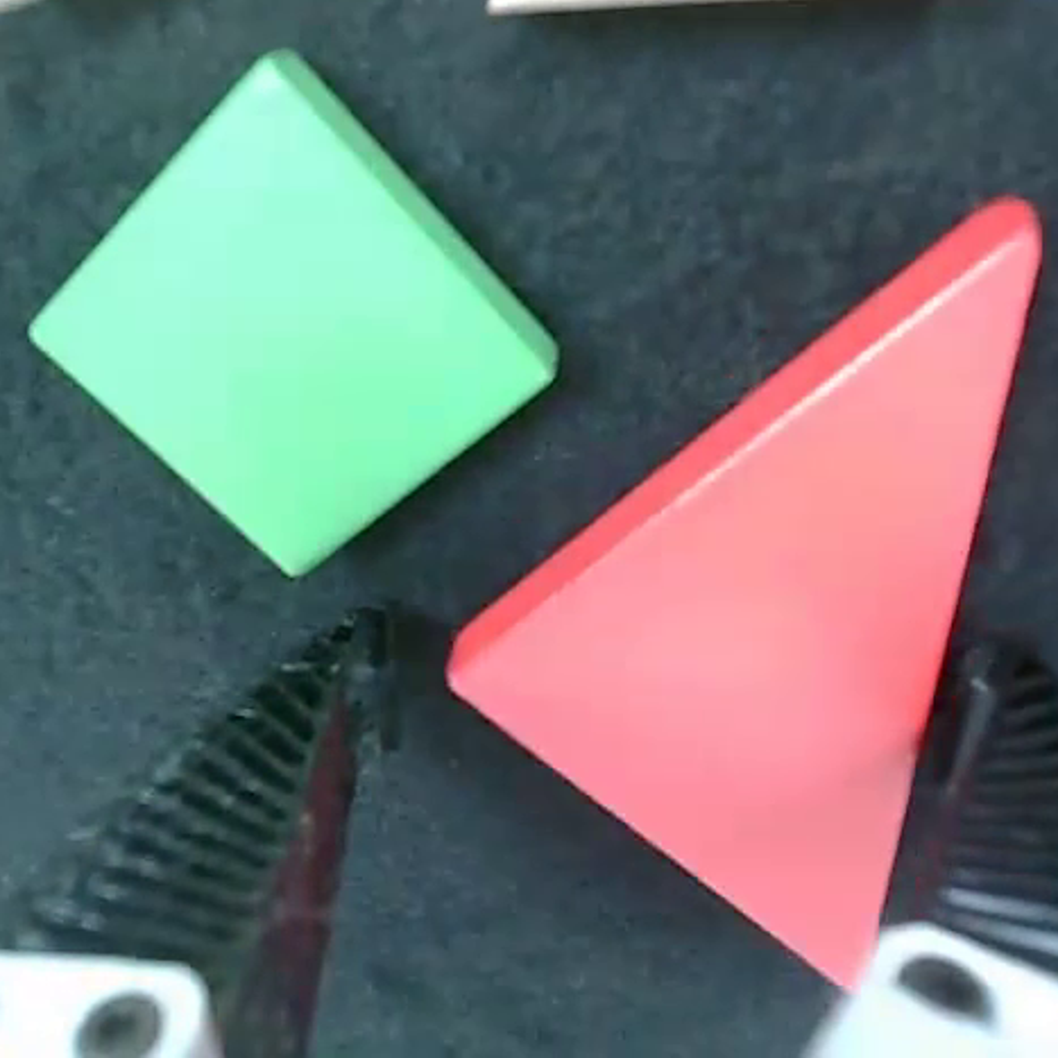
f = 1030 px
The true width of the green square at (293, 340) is 3.6cm.
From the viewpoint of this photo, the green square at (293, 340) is 9.4cm away.
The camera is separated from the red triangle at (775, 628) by 10.7cm.
